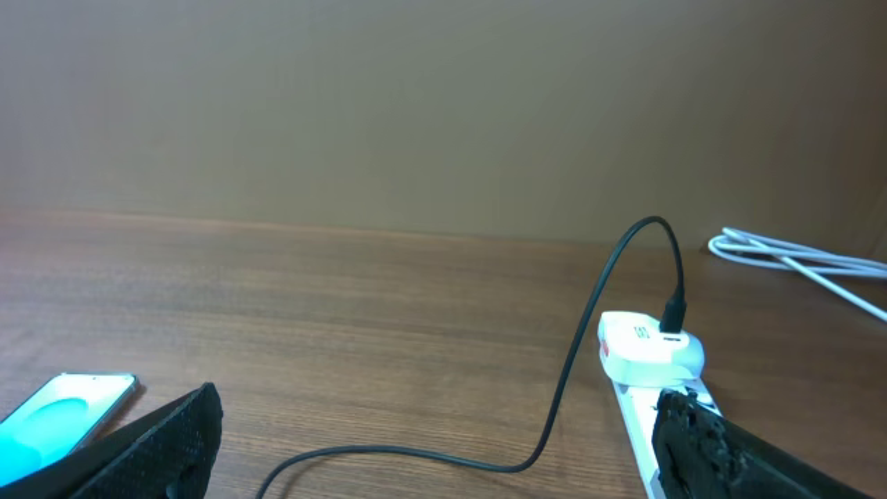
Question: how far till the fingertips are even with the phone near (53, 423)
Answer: 0.158 m

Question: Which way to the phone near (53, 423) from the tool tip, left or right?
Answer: left

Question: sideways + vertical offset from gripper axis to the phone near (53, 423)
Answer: 0.270 m to the left / 0.169 m down

